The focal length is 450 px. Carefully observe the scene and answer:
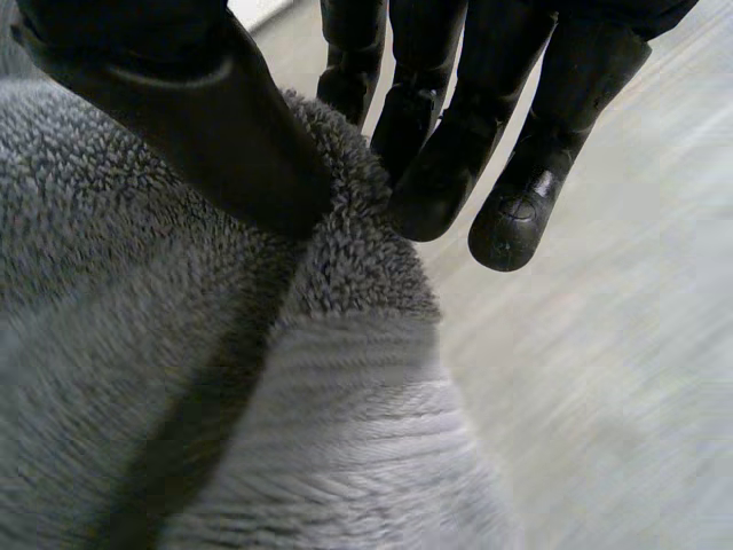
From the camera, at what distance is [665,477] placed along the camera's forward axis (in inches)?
17.84

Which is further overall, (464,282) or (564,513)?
(464,282)

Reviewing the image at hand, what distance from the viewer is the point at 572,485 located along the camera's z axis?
467mm

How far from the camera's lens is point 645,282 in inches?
20.81

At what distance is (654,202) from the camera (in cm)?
56.0

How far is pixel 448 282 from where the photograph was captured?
0.580 metres

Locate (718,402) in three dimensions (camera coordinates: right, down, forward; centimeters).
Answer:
(37.3, 13.8, 46.8)

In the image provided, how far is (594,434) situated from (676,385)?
0.338 feet

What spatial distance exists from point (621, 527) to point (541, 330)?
0.211 metres

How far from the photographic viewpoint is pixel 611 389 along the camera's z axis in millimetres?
494

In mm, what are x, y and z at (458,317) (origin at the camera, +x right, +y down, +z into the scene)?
(119, 58, 561)

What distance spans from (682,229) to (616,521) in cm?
34.2

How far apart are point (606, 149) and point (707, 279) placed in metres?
0.203

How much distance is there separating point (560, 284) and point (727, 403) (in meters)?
0.203

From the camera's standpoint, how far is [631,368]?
1.632 feet

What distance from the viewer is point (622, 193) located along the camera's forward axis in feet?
1.879

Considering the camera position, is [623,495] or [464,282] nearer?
[623,495]

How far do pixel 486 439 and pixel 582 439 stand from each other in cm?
10.1

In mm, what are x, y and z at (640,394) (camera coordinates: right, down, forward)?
(302, 134, 486)

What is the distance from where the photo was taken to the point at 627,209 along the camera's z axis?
1.851 ft
